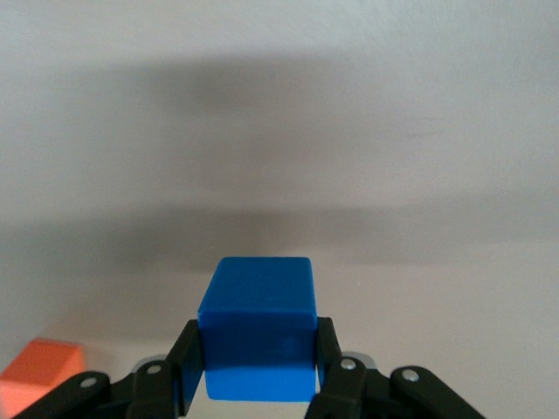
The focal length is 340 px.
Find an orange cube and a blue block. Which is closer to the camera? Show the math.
Orange cube: pixel (39, 377), depth: about 30.8 cm
Blue block: pixel (258, 325), depth: about 14.1 cm
Comparison: 14.1 < 30.8
Answer: blue block
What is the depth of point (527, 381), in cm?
32.5
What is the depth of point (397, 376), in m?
0.11
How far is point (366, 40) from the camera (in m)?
0.20
